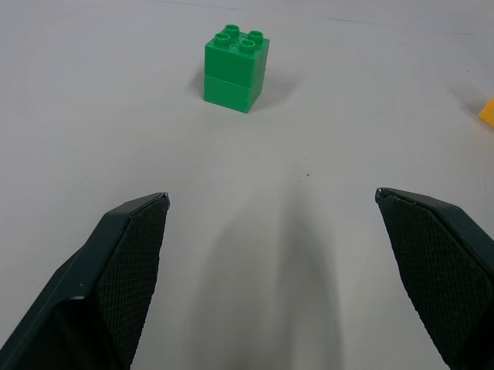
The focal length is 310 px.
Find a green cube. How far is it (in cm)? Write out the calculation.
Position in the image: (235, 68)
Endpoints: (228, 108), (239, 29)
Span in the image = √((239 − 228)² + (108 − 29)²) = 80 px
True span ≈ 5.1 cm
Distance = focal length × true span / span in the image = 310 × 5.1 / 80 = 19.8 cm
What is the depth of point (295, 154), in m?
0.189
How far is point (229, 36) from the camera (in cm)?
18.7
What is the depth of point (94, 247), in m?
0.064
